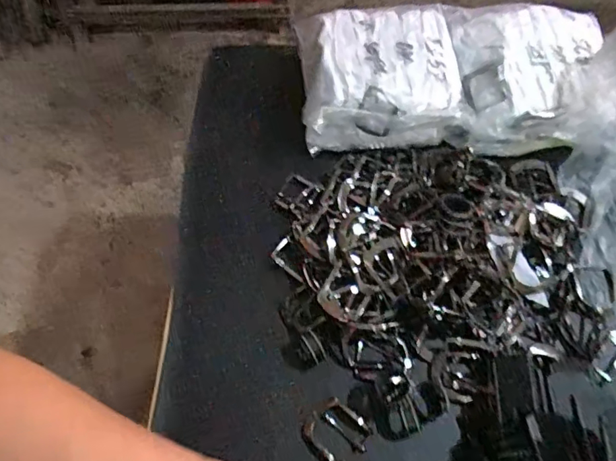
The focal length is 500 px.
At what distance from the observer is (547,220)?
51.8 cm

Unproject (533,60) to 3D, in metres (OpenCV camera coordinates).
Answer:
(0.248, -0.187, 0.555)

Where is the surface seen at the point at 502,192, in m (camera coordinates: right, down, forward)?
(0.204, -0.041, 0.533)

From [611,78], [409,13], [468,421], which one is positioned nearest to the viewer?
[468,421]

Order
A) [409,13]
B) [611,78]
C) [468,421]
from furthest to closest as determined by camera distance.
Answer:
[409,13] → [611,78] → [468,421]

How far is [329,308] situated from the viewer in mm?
483

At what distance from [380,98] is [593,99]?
0.219 meters

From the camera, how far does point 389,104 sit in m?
0.532

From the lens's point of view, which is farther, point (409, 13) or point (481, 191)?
point (409, 13)

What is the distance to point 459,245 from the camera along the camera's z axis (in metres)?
0.485

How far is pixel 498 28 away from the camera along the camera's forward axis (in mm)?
573

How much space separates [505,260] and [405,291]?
100 mm

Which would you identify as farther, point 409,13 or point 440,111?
point 409,13

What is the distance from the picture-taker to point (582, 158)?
0.559 meters

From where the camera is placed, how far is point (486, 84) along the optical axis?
542 mm

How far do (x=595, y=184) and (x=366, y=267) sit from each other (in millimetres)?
279

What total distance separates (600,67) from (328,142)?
0.288m

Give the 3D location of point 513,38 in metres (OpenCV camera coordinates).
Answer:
(0.231, -0.216, 0.567)

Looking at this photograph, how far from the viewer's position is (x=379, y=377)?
466 mm

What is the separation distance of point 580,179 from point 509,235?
14.9 centimetres

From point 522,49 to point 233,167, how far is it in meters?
0.350

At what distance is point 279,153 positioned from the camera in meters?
0.587

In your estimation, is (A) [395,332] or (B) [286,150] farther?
(B) [286,150]
